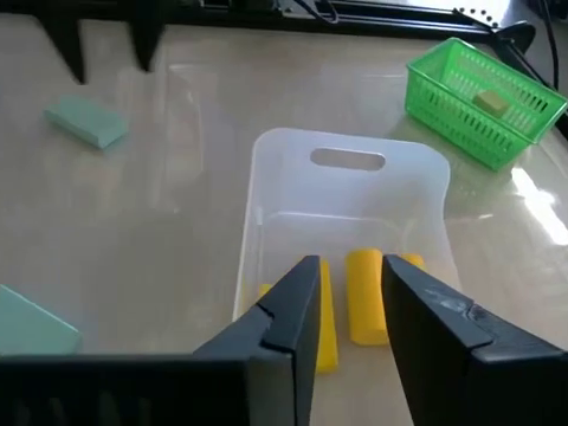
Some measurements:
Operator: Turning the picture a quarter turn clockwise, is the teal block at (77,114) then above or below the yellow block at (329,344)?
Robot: above
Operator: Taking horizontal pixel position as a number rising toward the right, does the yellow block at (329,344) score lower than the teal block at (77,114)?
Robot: no
